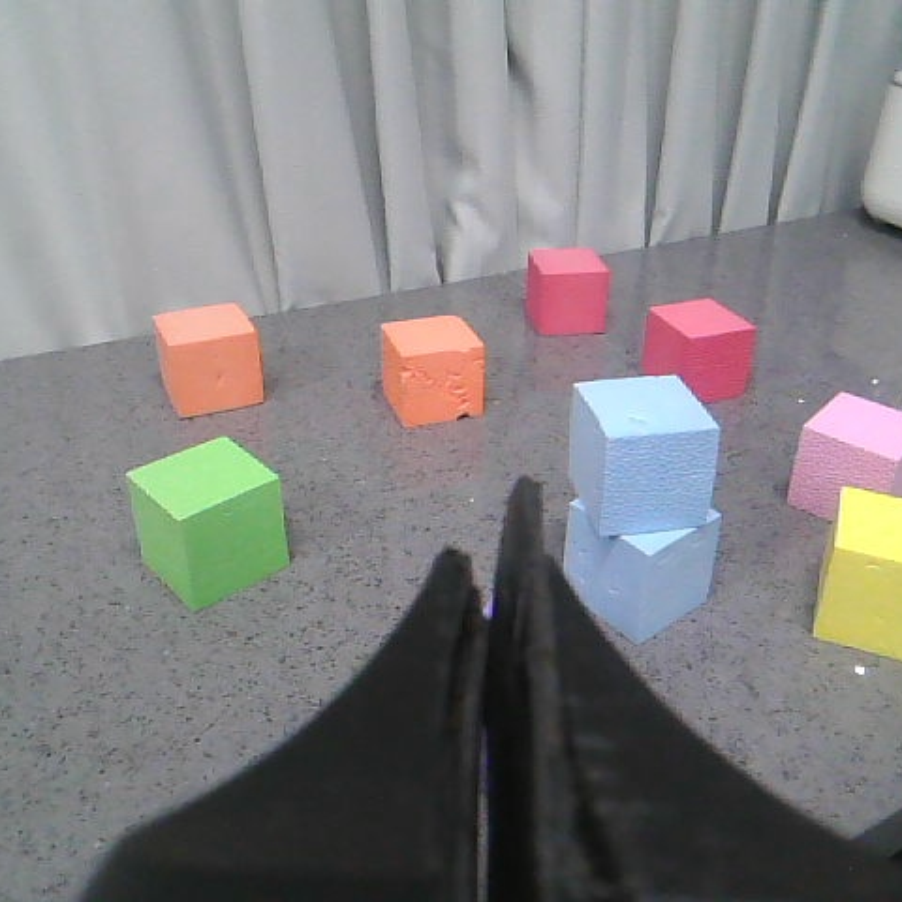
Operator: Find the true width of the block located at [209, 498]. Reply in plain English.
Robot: Around 8.7 centimeters, I'd say.
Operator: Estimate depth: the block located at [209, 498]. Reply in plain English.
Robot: It's about 48.9 centimeters away.
